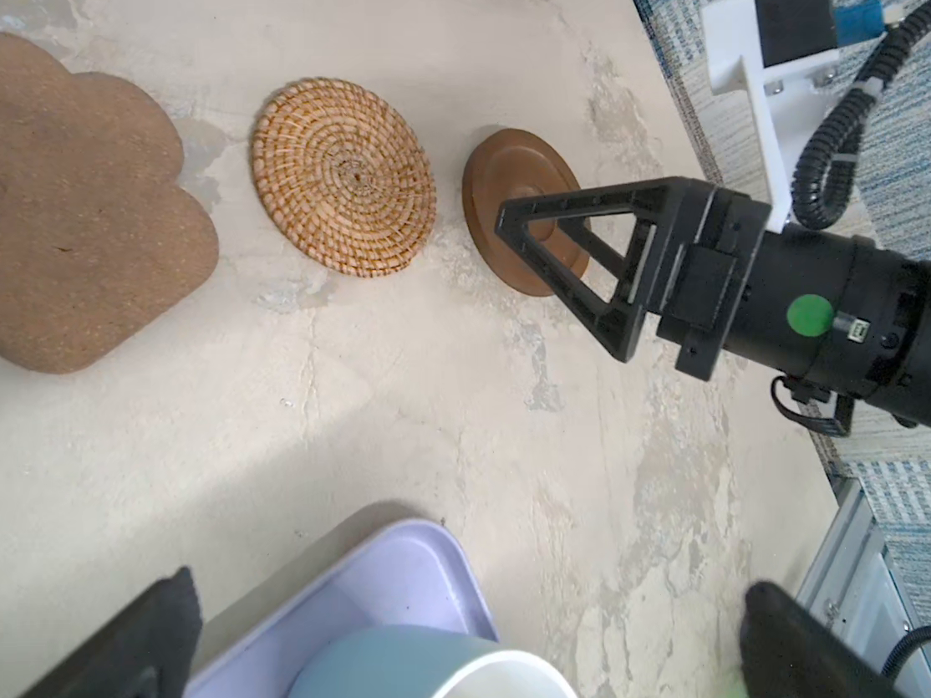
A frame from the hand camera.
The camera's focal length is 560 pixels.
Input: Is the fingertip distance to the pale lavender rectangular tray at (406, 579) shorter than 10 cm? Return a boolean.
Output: False
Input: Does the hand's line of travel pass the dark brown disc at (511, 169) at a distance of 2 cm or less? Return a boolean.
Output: False
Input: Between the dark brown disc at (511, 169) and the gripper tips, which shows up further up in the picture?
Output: The dark brown disc at (511, 169)
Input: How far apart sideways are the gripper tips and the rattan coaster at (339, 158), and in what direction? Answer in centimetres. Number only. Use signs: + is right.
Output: -6.5
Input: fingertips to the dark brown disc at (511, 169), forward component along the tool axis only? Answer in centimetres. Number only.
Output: 31.2
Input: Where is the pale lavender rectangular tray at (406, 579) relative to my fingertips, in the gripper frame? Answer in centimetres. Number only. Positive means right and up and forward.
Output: [-2.7, -14.6, 12.1]
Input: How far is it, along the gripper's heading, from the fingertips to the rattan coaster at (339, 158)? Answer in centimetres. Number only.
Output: 24.3
